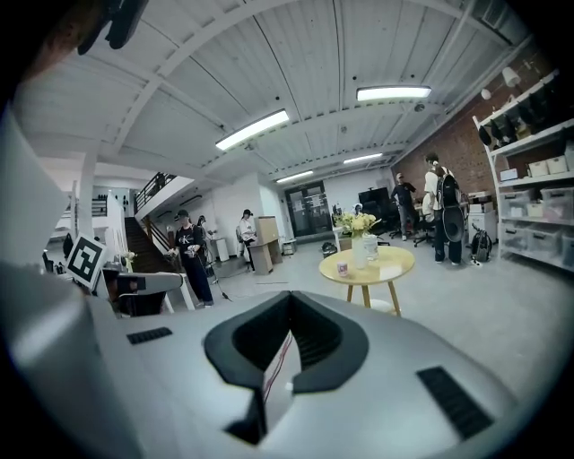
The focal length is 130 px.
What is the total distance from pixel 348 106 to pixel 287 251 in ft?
13.768

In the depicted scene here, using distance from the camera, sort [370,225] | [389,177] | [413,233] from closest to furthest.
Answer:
[370,225] < [413,233] < [389,177]

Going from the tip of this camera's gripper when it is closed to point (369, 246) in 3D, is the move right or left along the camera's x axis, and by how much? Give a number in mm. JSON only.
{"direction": "right", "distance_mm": 485}

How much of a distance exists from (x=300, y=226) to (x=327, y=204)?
1.318 meters

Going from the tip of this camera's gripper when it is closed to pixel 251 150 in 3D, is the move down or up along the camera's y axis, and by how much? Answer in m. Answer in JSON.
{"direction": "up", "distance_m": 1.478}

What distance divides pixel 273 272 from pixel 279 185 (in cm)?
340.7

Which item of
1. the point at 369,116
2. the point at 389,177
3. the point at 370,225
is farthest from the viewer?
the point at 389,177

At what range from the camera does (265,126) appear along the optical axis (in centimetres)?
167.5

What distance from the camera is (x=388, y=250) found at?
0.840m

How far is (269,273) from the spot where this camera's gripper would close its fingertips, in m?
3.112

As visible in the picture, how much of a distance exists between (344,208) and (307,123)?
11.898ft

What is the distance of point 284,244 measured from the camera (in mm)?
4550

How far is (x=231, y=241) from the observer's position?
4.364 metres

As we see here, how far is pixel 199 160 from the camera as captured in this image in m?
2.657

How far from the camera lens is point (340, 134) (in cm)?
286.8

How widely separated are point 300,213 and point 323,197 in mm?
1080

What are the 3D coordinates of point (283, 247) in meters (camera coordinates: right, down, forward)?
(-0.277, 0.706, 4.555)

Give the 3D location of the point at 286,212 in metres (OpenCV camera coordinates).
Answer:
(-0.213, -0.561, 5.258)

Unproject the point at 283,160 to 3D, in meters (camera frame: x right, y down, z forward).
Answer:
(-0.245, -2.020, 3.807)

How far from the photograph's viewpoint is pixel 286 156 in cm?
360.1

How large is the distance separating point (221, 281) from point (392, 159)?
7133 millimetres

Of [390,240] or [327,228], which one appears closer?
[390,240]

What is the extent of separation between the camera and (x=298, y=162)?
13.708 ft

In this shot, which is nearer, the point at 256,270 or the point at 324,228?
the point at 256,270

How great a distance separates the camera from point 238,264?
3931 mm

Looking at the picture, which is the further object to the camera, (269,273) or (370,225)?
(269,273)

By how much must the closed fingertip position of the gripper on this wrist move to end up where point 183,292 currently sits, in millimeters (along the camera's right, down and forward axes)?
(-1100, 616, 973)
